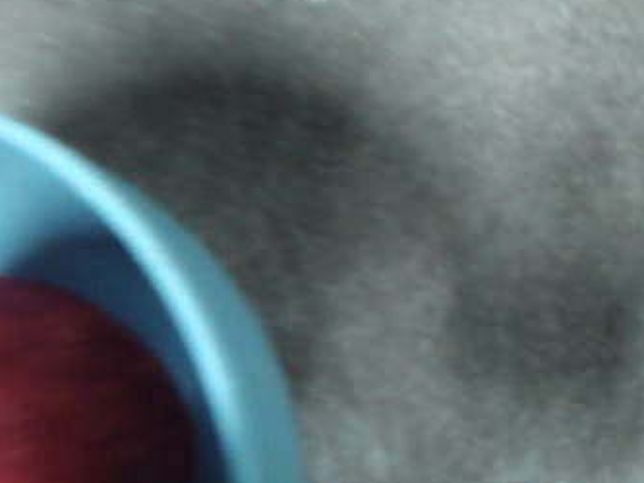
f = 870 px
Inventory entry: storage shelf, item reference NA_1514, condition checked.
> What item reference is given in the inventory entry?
NA_1514
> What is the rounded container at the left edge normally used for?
It is normally used for holding things such as food or small items.
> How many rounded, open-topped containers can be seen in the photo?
Just one
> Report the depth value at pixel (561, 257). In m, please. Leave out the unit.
0.144
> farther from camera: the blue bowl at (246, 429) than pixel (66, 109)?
no
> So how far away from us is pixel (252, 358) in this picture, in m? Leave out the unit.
0.116
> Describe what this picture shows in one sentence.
A blurry close-up shows part of a blue bowl-like container with something dark red inside, on a mottled grey surface.
